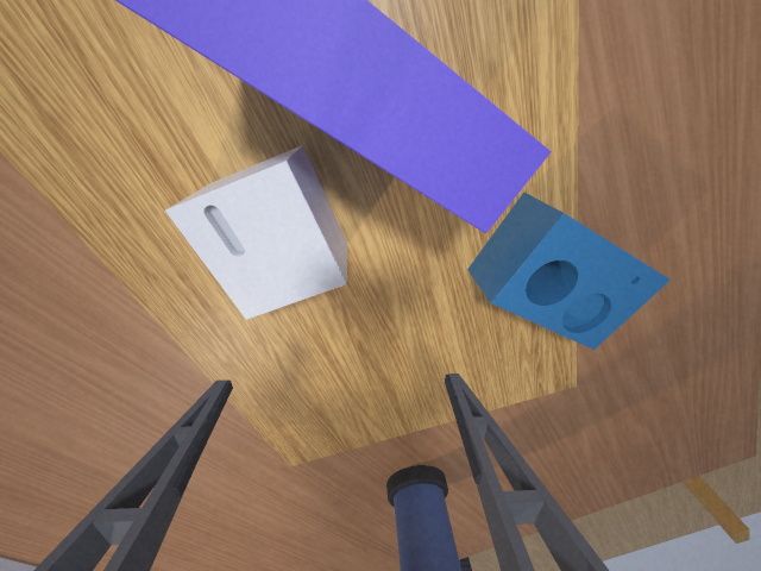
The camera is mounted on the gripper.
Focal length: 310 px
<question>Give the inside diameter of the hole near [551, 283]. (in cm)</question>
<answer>3.9</answer>
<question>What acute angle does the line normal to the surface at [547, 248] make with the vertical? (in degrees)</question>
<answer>0</answer>
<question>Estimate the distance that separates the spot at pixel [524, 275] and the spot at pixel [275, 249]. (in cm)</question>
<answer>17.5</answer>
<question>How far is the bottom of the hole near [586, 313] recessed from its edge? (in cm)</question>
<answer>0.8</answer>
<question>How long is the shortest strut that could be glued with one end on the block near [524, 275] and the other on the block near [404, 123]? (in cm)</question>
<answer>8.2</answer>
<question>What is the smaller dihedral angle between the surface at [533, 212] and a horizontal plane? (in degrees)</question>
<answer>90</answer>
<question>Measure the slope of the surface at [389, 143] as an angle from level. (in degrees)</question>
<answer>0</answer>
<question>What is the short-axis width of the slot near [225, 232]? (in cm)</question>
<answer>0.9</answer>
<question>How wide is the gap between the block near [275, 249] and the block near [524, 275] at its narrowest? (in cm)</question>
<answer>11.2</answer>
